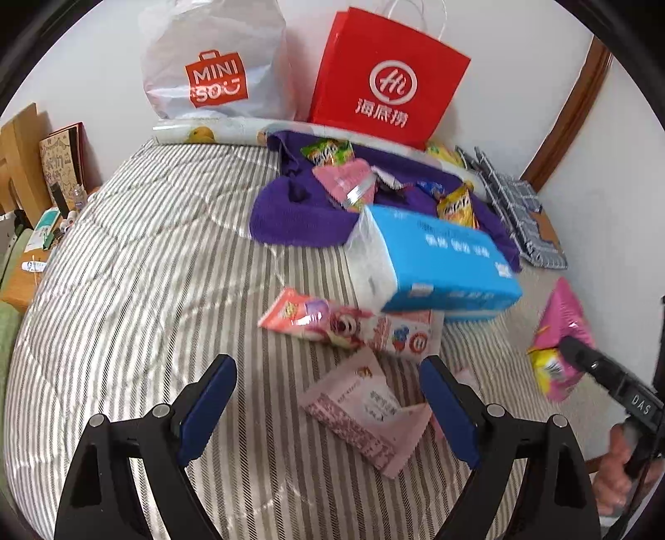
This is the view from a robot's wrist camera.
What's the depth of the pale pink packet at (370, 410) in this frame?
It's about 13.7cm away.
Can you measure the pale pink packet at (370, 410) to point (293, 446)?
That's roughly 5.0cm.
How much distance separates the camera from the green packet at (327, 152)?
Roughly 29.4cm.
